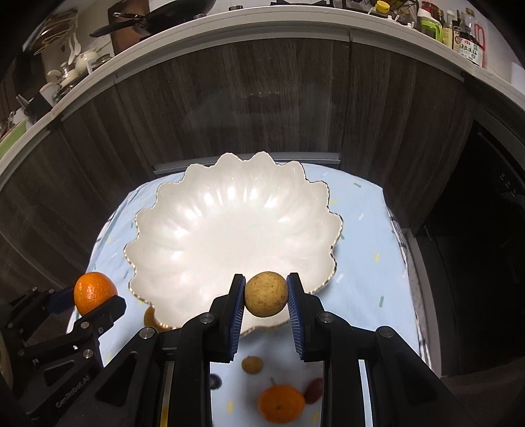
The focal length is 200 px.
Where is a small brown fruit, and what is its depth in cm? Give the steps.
Position in the image: (266, 289)
Opposite edges: (266, 271), (266, 317)
Size in the image = 317 − 271 = 46 px
Real size ≈ 2.6 cm
Depth = focal length × real size / size in the image = 200 × 2.6 / 46 = 11.3 cm
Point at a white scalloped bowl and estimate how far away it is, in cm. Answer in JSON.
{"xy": [250, 217], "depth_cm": 31.7}
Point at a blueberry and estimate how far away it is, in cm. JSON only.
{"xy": [216, 381], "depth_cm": 17.1}
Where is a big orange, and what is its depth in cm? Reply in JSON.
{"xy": [95, 288], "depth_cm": 11.0}
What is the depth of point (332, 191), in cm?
33.5
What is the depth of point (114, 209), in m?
0.752
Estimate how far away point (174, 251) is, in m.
0.284
